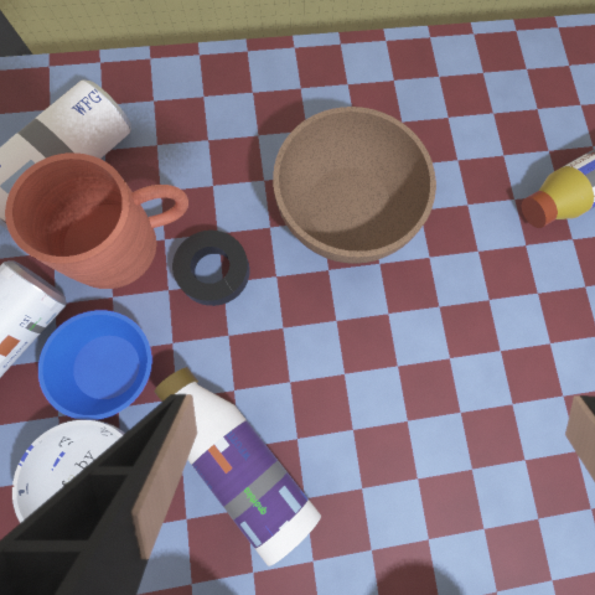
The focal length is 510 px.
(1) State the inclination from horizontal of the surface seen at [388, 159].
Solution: ~56 deg.
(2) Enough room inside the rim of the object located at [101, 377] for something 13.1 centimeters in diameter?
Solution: No.
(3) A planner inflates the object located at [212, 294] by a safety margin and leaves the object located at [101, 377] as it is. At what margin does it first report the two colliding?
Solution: ~4.4 centimeters.
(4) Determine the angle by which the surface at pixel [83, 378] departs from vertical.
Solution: ~89 deg.
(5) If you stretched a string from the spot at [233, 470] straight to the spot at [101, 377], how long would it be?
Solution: ~13.8 centimeters.
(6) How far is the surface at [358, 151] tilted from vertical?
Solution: ~39 deg.
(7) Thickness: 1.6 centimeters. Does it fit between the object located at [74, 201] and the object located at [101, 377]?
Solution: Yes.
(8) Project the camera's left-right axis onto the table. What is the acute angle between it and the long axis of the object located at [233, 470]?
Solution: ~51 deg.
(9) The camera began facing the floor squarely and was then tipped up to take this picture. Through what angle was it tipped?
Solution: ~14 deg.
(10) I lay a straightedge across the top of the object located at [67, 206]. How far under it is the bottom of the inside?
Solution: ~7.4 centimeters.
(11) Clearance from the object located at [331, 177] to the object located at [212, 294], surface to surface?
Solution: ~4.2 centimeters.
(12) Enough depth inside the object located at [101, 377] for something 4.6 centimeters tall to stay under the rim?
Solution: No.
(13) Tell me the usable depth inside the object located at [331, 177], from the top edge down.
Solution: ~5.2 centimeters.
